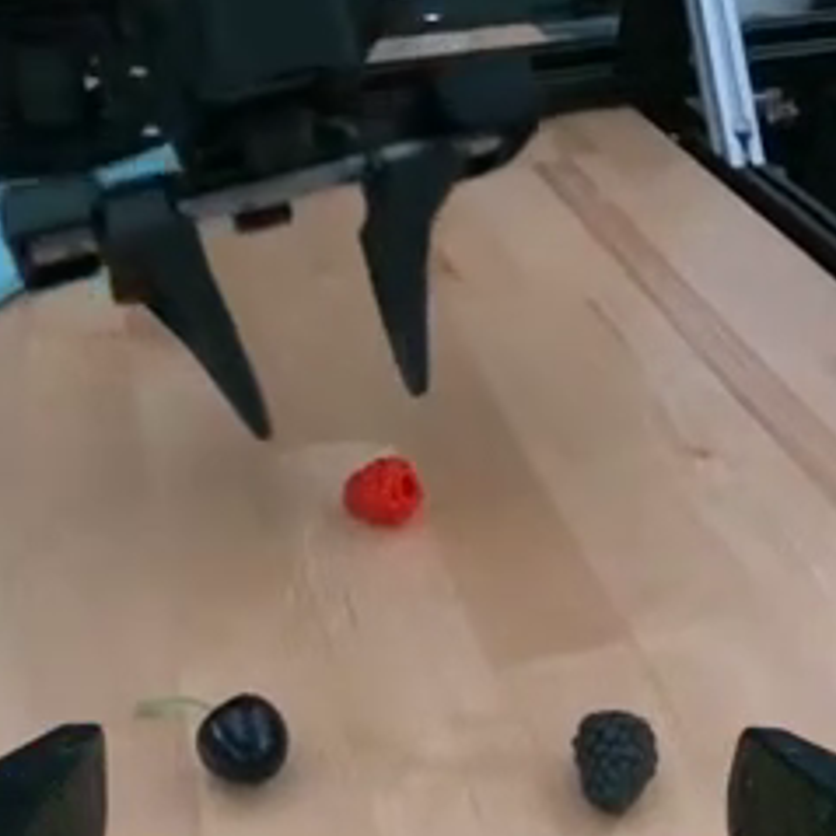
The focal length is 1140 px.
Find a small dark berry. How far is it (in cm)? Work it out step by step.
Pixel: (610, 746)
Edge pixels: (615, 711), (615, 813)
Span in pixels = 813 - 711 = 102 px
Physical span ≈ 2.6 cm
Distance = focal length * physical span / span in pixels = 1140 * 2.6 / 102 = 29.1 cm
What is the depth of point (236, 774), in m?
0.31
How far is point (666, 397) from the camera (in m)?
0.45
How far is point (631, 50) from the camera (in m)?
0.67
